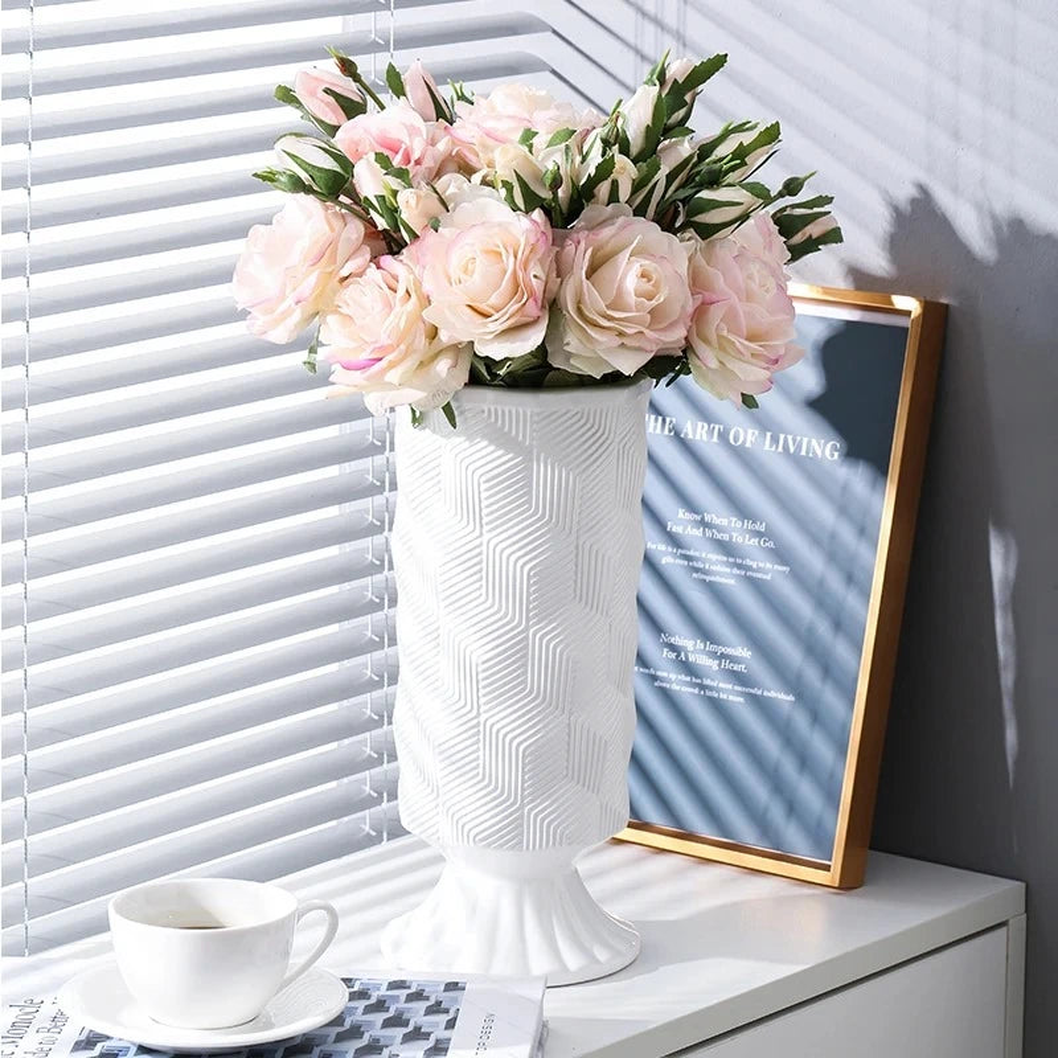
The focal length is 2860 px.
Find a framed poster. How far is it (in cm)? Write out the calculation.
Position in the image: (783, 593)
Edges: (730, 862), (841, 291)
Span in pixels = √((841 - 730)² + (862 - 291)²) = 582 px
Actual span ≈ 35.0 cm
Distance = focal length · actual span / span in pixels = 2860 · 35.0 / 582 = 172.0 cm
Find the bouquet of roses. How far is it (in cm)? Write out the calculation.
Position in the image: (525, 241)
Edges: (255, 230), (837, 241)
Span in pixels = √((837 - 255)² + (241 - 230)²) = 582 px
Actual span ≈ 29.6 cm
Distance = focal length · actual span / span in pixels = 2860 · 29.6 / 582 = 145.5 cm
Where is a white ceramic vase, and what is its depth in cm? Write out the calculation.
Position in the image: (515, 673)
Edges: (504, 970), (525, 393)
Span in pixels = √((525 - 504)² + (970 - 393)²) = 577 px
Actual span ≈ 30.6 cm
Distance = focal length · actual span / span in pixels = 2860 · 30.6 / 577 = 151.7 cm
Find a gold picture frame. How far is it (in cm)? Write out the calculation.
Position in the image: (876, 612)
Edges: (796, 877), (929, 300)
Span in pixels = √((929 - 796)² + (877 - 300)²) = 592 px
Actual span ≈ 34.9 cm
Distance = focal length · actual span / span in pixels = 2860 · 34.9 / 592 = 168.6 cm
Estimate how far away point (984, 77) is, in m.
1.681
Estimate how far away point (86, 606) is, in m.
1.651
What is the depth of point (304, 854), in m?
1.807
